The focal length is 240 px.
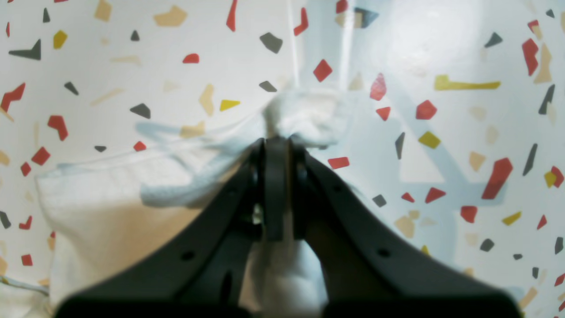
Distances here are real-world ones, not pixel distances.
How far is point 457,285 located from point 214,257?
0.173 feet

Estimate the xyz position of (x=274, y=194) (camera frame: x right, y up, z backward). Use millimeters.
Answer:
(-3, -13, -93)

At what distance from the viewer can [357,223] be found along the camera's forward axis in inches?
2.61

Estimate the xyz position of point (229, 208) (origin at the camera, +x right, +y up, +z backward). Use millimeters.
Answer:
(-16, -15, -74)

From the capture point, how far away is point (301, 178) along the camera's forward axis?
0.091 m

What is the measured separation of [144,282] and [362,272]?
4.8 centimetres

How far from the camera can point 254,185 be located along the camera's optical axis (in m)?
0.092

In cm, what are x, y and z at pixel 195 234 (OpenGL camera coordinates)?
(-2.3, -2.0, -6.5)

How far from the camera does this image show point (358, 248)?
0.191ft

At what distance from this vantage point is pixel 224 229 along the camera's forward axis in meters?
0.066

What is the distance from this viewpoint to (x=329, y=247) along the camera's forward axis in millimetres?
75

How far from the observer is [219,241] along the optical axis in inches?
2.46

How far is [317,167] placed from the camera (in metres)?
0.095

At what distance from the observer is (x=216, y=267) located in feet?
0.197
